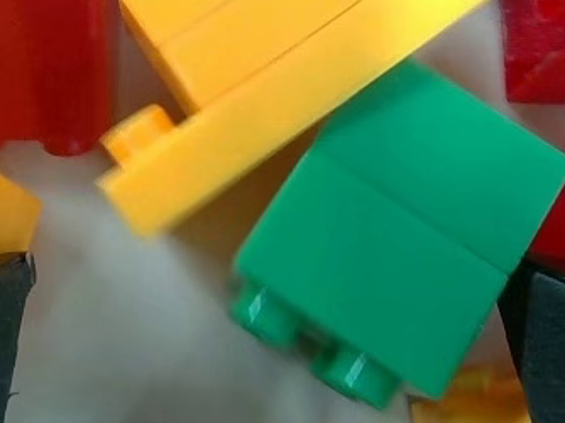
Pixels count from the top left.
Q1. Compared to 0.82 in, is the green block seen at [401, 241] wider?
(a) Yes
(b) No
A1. a

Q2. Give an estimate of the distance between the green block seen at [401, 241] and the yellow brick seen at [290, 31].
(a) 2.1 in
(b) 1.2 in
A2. b

